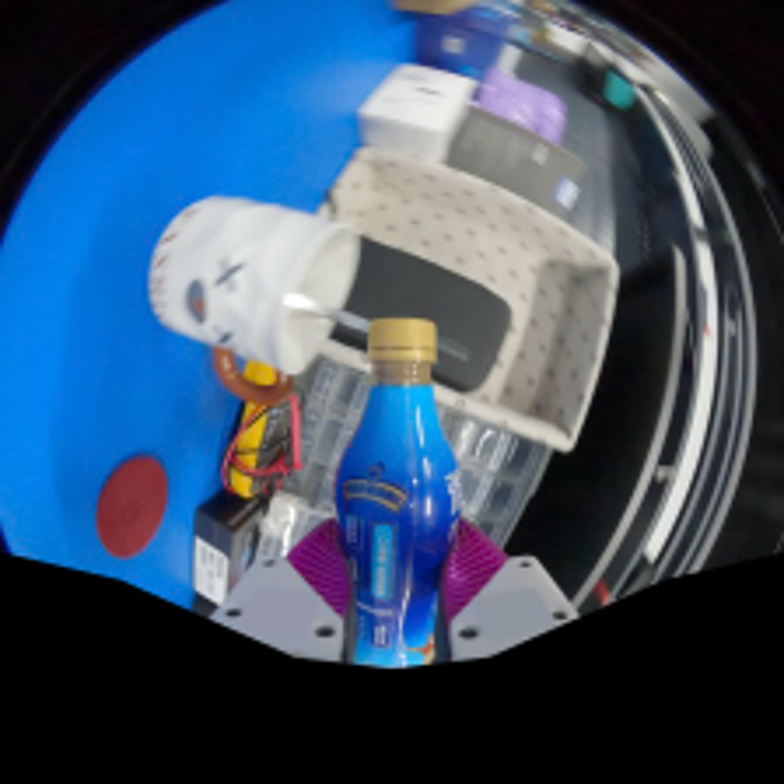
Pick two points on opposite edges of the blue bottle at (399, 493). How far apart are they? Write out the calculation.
Physical span ~ 4.6 cm
Endpoints: (337, 493), (460, 493)
Apparent span = 460 - 337 = 123 px
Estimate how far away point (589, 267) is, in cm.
31.8
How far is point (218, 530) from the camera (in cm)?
24.5
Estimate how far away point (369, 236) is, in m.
0.365
